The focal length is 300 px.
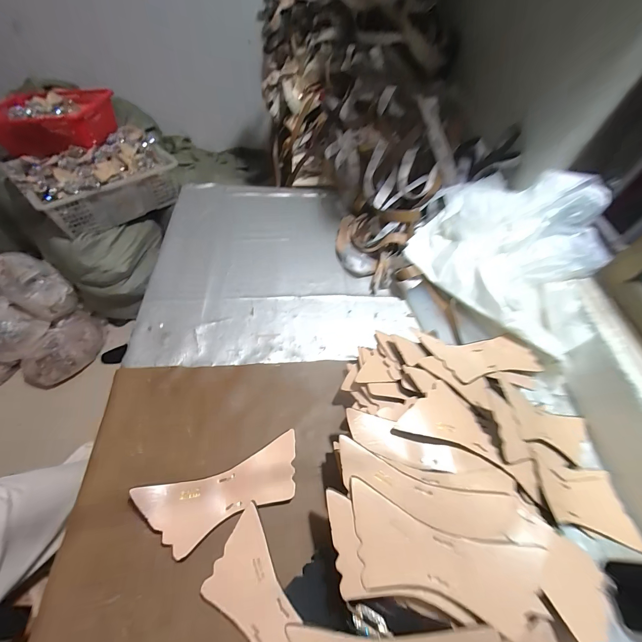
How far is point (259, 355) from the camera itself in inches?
21.67

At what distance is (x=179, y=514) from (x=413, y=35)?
113.0 cm

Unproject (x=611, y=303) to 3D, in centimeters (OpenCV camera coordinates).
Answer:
(51.1, -3.1, 53.4)

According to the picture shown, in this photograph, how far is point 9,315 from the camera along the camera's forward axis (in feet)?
3.660

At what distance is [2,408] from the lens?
45.80 inches

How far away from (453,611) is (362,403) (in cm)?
24.5

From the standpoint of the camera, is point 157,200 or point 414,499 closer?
point 414,499

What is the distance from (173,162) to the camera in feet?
3.813

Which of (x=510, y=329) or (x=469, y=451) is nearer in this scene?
(x=469, y=451)

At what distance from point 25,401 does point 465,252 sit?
5.365ft

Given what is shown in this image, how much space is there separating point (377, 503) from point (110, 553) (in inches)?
13.18

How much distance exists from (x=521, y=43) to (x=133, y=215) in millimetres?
1491

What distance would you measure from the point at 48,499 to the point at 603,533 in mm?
857

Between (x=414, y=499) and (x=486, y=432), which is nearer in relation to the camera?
(x=414, y=499)

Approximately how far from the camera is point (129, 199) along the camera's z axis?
43.88 inches

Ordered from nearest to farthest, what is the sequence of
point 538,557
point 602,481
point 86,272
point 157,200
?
point 538,557 → point 602,481 → point 86,272 → point 157,200

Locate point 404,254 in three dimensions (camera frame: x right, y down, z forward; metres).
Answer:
(0.174, -0.138, 0.633)

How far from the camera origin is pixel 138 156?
1163 millimetres

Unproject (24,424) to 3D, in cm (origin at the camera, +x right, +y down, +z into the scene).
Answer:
(-116.3, 40.5, 119.2)

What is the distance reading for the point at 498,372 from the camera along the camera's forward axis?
50.1cm

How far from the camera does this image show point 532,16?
0.946m

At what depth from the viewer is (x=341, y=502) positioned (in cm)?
36.9

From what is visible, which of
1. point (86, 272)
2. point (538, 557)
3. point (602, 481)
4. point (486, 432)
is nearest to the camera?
point (538, 557)
